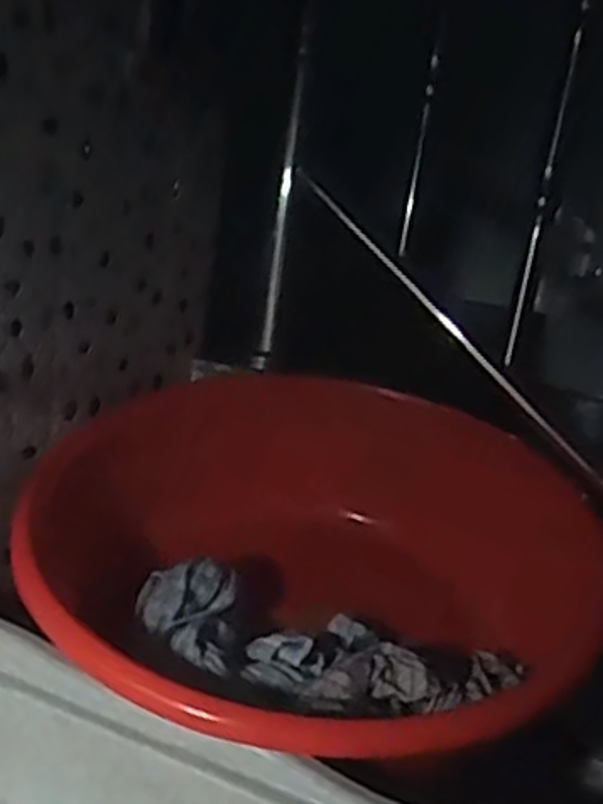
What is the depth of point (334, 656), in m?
0.812
